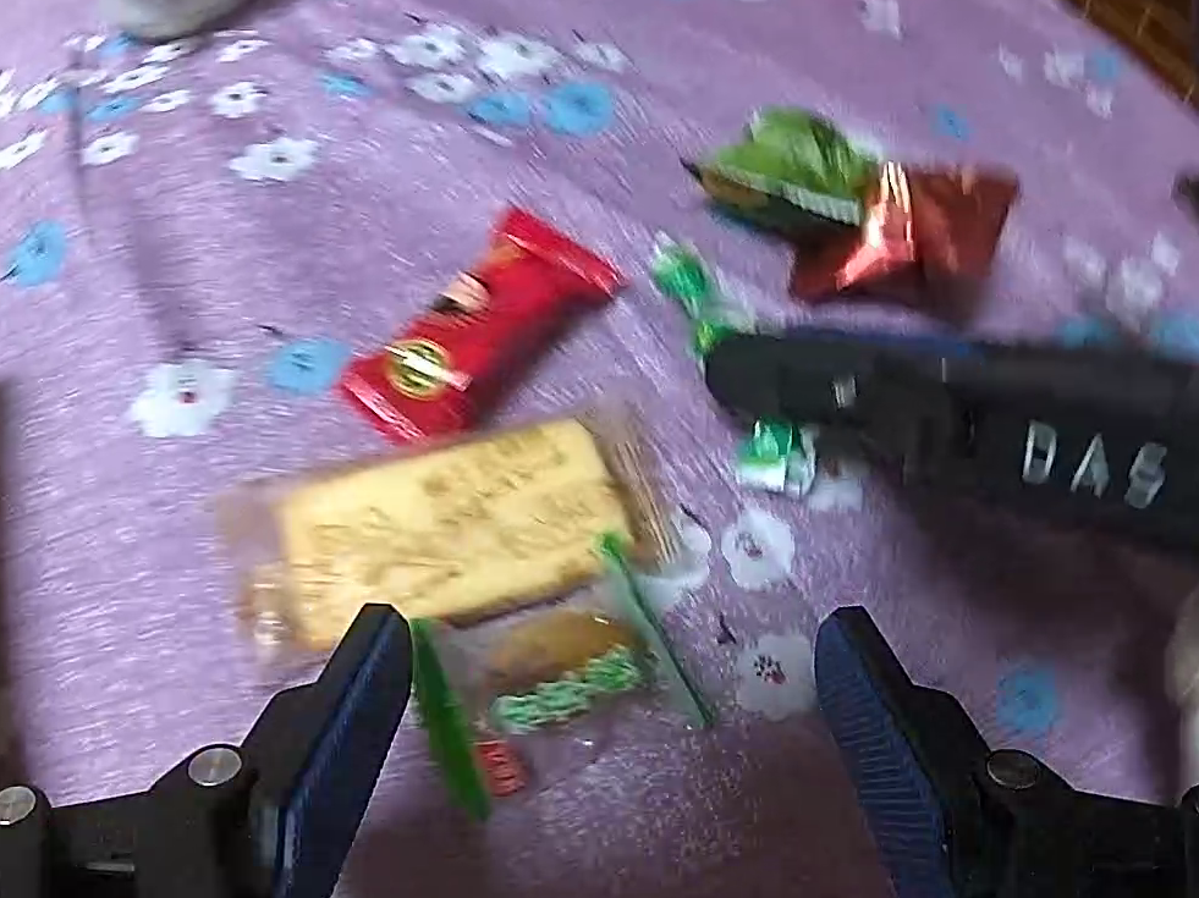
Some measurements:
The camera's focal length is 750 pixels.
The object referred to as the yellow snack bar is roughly 7.1 centimetres long.
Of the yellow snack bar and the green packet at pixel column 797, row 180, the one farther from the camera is the green packet.
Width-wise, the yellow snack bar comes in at 3.4 centimetres.
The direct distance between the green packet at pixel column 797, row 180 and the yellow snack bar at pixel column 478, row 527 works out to 12.5 centimetres.
